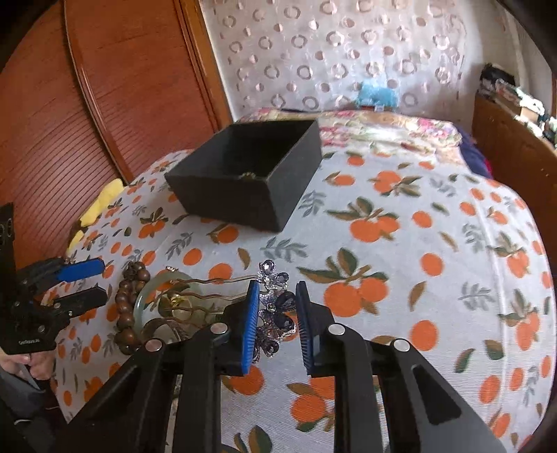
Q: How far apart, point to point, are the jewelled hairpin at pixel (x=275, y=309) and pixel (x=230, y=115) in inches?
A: About 96.7 in.
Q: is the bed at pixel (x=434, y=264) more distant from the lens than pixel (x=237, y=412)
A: Yep.
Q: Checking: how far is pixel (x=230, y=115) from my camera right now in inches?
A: About 82.2 in.
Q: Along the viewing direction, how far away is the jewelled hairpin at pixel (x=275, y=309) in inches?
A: About 4.5 in.
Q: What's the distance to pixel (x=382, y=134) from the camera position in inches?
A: About 35.0 in.
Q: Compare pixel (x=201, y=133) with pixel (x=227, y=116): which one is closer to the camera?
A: Pixel (x=201, y=133).
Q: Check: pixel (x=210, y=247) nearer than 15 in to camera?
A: Yep.
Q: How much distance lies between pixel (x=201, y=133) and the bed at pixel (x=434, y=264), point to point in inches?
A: About 52.6 in.
